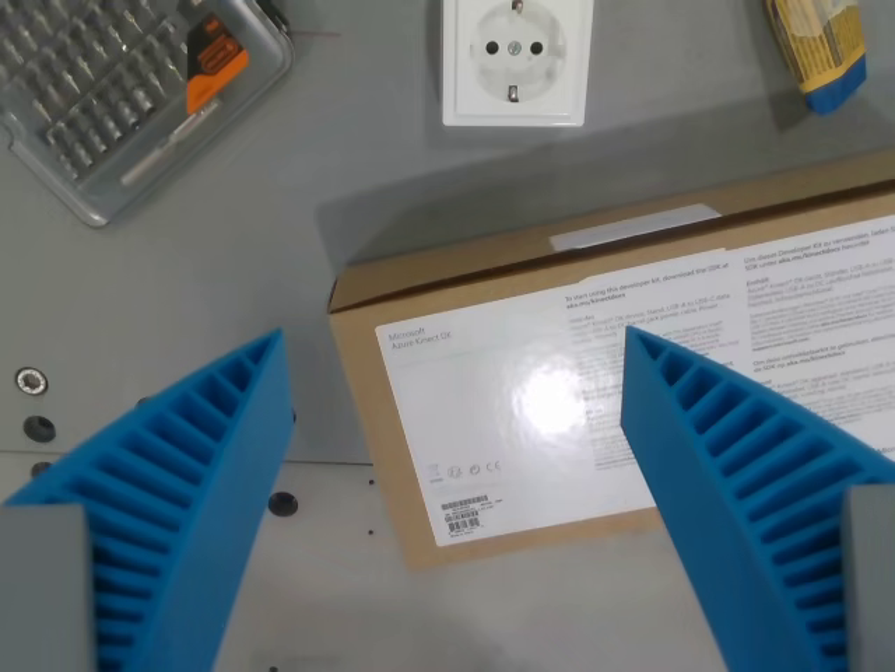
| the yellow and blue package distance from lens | 0.368 metres |
